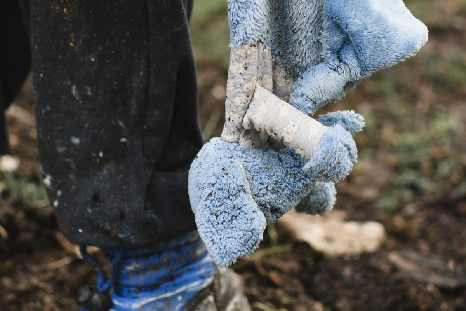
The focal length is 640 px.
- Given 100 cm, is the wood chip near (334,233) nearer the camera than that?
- Yes.
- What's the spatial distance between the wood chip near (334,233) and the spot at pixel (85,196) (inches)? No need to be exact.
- 15 in.
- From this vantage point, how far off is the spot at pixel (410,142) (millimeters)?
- 1015 mm.
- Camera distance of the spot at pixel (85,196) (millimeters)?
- 572 mm.
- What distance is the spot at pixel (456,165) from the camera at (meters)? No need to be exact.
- 0.94 m.
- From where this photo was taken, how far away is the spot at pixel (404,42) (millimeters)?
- 456 mm.
